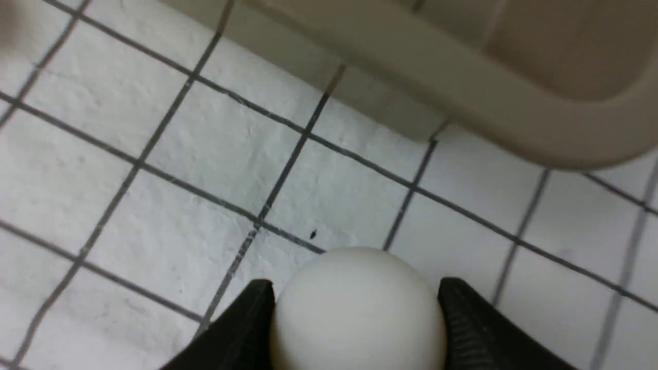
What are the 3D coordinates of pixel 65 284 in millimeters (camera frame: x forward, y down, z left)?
(158, 31, 92)

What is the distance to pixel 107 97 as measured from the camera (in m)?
0.17

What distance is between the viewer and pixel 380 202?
18.2 centimetres

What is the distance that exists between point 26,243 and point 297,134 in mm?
100

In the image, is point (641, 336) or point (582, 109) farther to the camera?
point (641, 336)

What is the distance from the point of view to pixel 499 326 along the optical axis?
9.0cm

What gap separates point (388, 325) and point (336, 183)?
9.0 centimetres

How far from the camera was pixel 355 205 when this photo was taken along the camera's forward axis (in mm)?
180

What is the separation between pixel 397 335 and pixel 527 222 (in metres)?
0.12

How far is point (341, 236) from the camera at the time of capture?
17.7 centimetres

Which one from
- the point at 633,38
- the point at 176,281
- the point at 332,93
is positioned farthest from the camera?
the point at 332,93

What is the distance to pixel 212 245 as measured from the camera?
168 millimetres

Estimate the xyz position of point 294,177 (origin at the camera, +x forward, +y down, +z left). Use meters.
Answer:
(0.178, -0.006, 0.017)

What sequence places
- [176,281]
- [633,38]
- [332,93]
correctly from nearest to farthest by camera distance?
[633,38] < [176,281] < [332,93]

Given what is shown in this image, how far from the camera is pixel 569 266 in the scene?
19.2 cm

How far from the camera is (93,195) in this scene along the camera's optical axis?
0.539ft

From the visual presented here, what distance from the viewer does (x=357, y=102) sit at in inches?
7.05

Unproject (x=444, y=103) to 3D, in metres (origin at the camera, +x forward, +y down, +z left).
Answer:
(0.093, -0.018, -0.021)

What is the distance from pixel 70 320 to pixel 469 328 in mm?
133

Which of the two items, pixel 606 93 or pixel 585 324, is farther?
pixel 585 324

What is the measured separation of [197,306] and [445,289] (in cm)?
9.5

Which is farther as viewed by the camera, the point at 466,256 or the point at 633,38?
the point at 466,256
